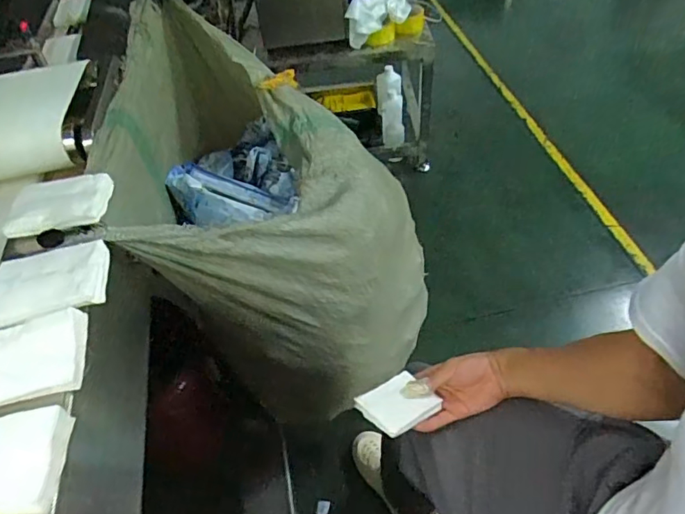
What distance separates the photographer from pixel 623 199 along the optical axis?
177.1 cm

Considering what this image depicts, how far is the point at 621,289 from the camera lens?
4.880 feet

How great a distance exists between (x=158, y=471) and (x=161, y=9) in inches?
36.59

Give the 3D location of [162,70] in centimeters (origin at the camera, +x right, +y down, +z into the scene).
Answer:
(-32.7, -33.9, 93.6)

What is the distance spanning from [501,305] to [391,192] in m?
0.663

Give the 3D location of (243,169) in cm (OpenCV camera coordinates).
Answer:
(-19.9, -17.5, 103.6)

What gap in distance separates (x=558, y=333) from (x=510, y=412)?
0.872 m

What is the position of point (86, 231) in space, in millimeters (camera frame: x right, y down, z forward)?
(-270, -27, 542)

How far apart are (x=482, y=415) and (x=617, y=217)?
1240mm

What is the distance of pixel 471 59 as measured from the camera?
6.571ft

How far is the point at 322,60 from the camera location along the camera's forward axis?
1.580m

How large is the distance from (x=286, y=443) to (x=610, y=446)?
0.806 m

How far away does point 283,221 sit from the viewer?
69.8cm

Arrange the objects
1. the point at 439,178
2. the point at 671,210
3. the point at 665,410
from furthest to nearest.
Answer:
the point at 439,178 → the point at 671,210 → the point at 665,410

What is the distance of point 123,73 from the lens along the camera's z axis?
77.2 cm

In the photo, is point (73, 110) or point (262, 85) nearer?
point (73, 110)

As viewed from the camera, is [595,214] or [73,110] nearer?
[73,110]

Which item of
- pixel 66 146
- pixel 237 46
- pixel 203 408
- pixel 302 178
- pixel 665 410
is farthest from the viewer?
pixel 203 408

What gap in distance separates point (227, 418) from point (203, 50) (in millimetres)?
781

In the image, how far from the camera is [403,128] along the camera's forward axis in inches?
72.07

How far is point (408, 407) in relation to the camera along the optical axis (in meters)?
0.689

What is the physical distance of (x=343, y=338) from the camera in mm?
933

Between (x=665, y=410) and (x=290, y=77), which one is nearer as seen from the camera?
(x=665, y=410)
